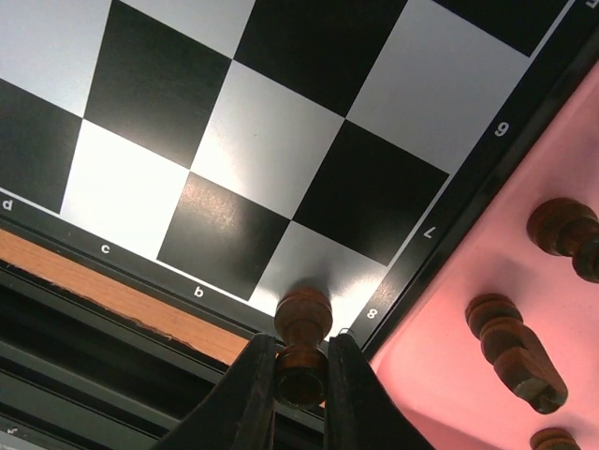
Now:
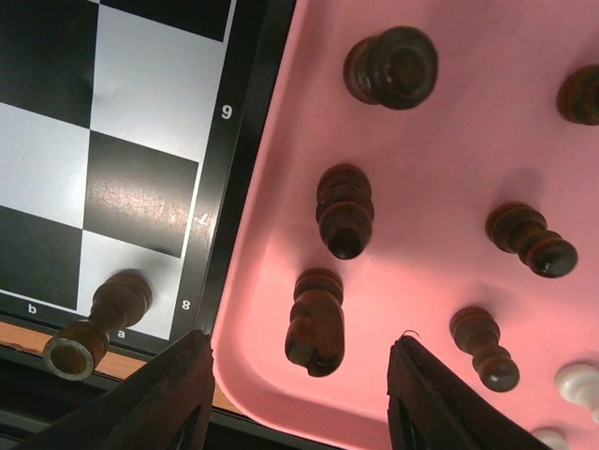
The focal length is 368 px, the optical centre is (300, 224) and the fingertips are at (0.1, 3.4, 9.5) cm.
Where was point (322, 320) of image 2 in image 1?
[536, 354]
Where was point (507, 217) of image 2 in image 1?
out of view
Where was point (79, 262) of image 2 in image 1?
[271, 254]
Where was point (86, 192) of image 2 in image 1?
[312, 182]
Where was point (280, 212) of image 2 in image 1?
[483, 234]
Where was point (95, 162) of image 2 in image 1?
[335, 155]
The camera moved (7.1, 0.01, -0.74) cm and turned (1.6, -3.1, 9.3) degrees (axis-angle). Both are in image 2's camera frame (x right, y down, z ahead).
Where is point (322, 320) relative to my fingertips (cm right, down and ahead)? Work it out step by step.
Match in image 1: (536, 354)
Lens distortion: small
With the camera's turn undone = (536, 354) rotated by (-1.6, 3.1, -9.3) degrees = (587, 327)
Parallax in x = 587 - 322 = 265 px
Pixels from centre = 587 - 300 = 287 px
Depth = (focal length * move right - pixels from centre * move ahead) / parallax = (368 * 7.1 - 287 * (-0.74)) / 265 = (2612.8 - (-212.38)) / 265 = 2825.18 / 265 = 10.7 cm
Right of the camera = (x - centre x) * depth / focal length = (322 - 300) * 10.7 / 368 = 0.6 cm
Down from the camera = (y - centre y) * depth / focal length = (320 - 224) * 10.7 / 368 = 2.8 cm
From the fingertips = (right, down, depth) - fingertips = (0.6, 2.8, 10.7) - (0.1, 3.4, 9.5) = (0.5, -0.6, 1.2) cm
Between the fingers? maybe
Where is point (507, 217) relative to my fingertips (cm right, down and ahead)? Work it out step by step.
Match in image 1: out of view, so can't triangulate
Depth: about 10.9 cm
Right of the camera = (x - centre x) * depth / focal length = (507 - 300) * 10.9 / 368 = 6.1 cm
Down from the camera = (y - centre y) * depth / focal length = (217 - 224) * 10.9 / 368 = -0.2 cm
From the fingertips = (right, down, depth) - fingertips = (6.1, -0.2, 10.9) - (0.1, 3.4, 9.5) = (6.0, -3.6, 1.4) cm
Between the fingers? no
